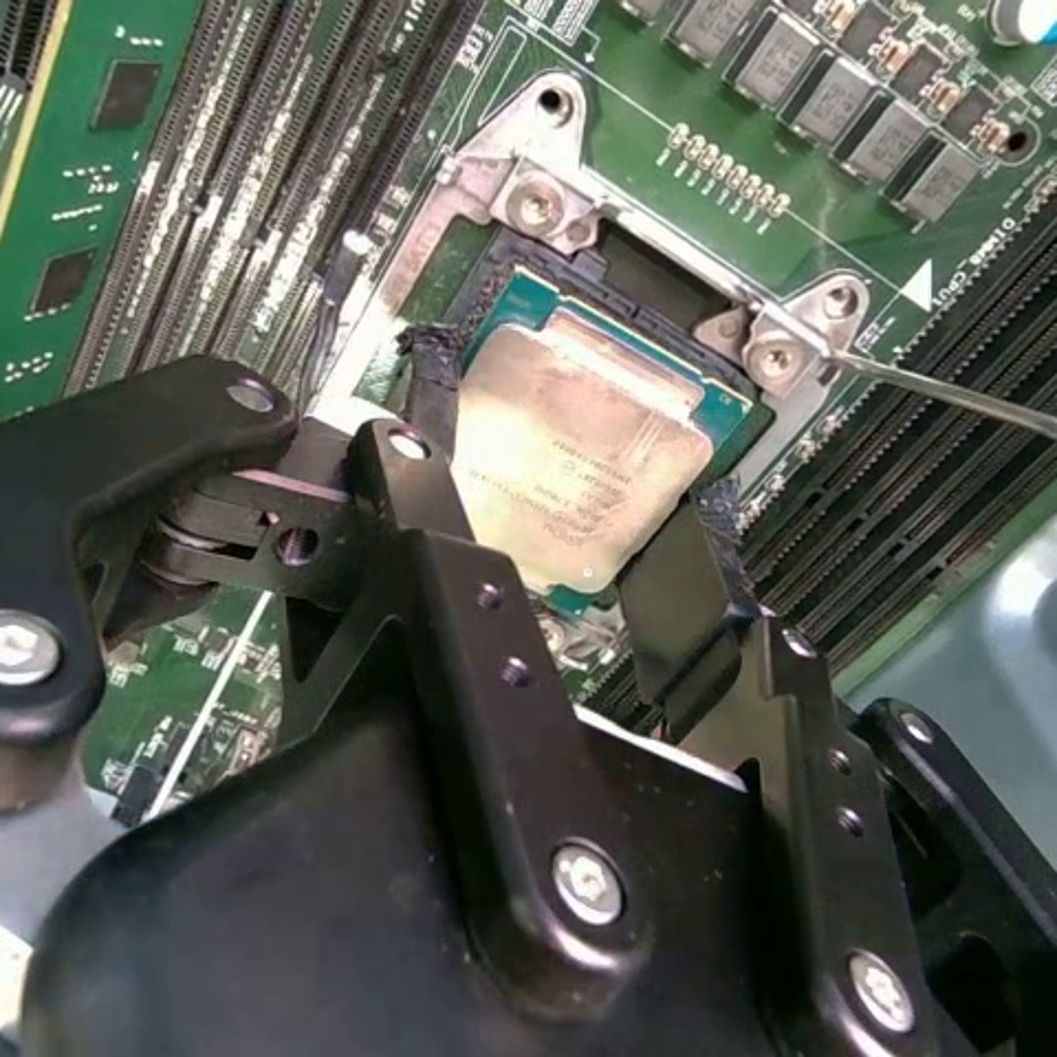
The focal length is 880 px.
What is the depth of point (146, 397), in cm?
9.4
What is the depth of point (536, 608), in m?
0.173
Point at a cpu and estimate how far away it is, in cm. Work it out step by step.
Pixel: (582, 463)
Endpoints: (460, 369), (671, 510)
Size in pixels = sqrt((671 - 460)^2 + (510 - 369)^2) = 254 px
Actual size: about 4.3 cm
Depth = focal length * actual size / size in pixels = 880 * 4.3 / 254 = 14.9 cm
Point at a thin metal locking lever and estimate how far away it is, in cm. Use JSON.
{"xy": [1020, 415], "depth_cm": 10.5}
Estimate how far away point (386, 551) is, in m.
0.094
